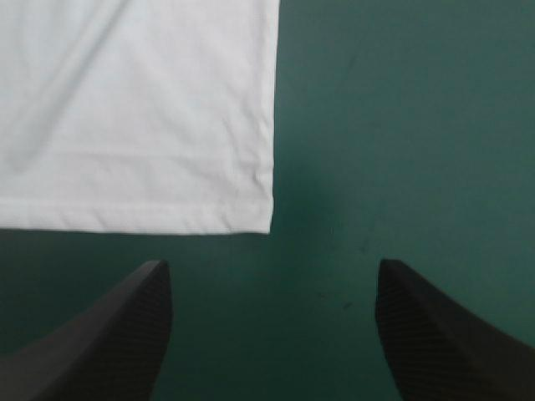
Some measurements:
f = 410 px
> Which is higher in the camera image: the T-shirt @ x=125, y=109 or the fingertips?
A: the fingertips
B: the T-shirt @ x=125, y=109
B
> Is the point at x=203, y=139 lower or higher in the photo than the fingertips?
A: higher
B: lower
A
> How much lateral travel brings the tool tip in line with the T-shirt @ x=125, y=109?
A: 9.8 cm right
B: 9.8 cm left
B
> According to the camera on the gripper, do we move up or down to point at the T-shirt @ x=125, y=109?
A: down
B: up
B
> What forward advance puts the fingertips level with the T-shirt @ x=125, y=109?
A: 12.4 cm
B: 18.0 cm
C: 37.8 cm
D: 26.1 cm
B
